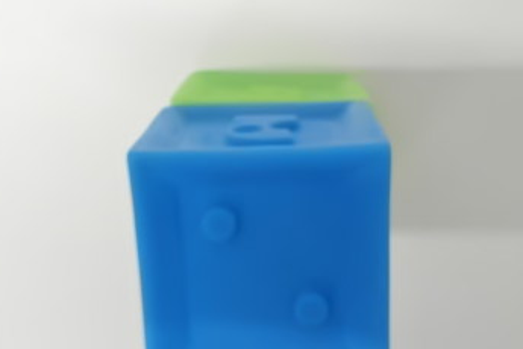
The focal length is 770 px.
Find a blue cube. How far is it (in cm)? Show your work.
Position in the image: (263, 199)
Edge pixels: (139, 246), (387, 240)
Apparent size = √((387 − 139)² + (246 − 240)²) = 248 px
Real size ≈ 5.2 cm
Depth = focal length × real size / apparent size = 770 × 5.2 / 248 = 16.1 cm
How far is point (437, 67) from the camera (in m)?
0.252
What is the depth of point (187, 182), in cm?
15.4
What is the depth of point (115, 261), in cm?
27.1
